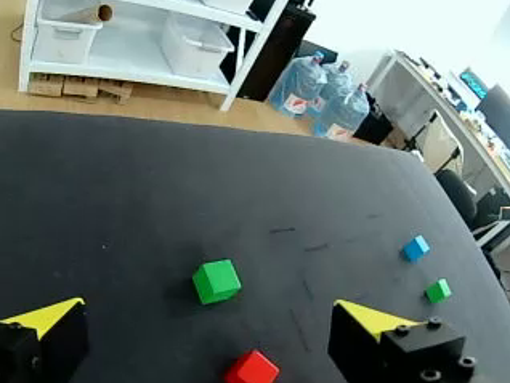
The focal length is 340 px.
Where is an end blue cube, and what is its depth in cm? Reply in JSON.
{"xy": [414, 250], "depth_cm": 47.6}
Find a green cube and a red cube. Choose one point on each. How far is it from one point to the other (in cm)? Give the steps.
Green cube: at (215, 279), depth ≈ 29.4 cm
Red cube: at (250, 375), depth ≈ 24.2 cm
Gap in the image plane ≈ 7.7 cm
Depth gap = 29.4 − 24.2 = 5.2 cm
Total distance = √(gap in the image plane² + depth gap²) = √(7.7² + 5.2²) = 9.3 cm
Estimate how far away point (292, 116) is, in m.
2.220
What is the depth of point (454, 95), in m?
2.035
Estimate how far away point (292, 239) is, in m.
0.408
